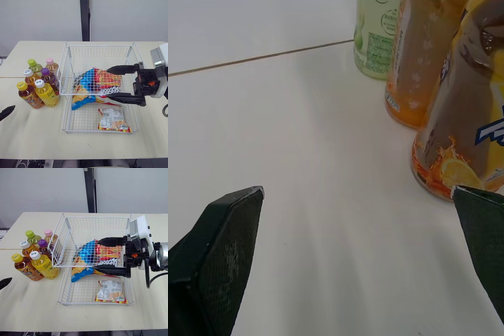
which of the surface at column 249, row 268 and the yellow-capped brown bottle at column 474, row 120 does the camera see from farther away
The farther one is the yellow-capped brown bottle at column 474, row 120.
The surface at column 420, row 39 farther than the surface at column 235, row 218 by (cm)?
Something like 8.6 centimetres.
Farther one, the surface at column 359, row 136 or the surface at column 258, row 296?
Farther: the surface at column 359, row 136
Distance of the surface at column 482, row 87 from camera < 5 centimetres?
Nope
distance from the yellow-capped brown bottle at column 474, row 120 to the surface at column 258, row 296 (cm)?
Just about 14.4 centimetres.
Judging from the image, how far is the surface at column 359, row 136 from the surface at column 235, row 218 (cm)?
Close to 15.2 centimetres.
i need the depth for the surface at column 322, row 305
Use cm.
14.9 centimetres, roughly.
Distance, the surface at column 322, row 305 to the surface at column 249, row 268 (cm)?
Roughly 8.1 centimetres in a straight line.
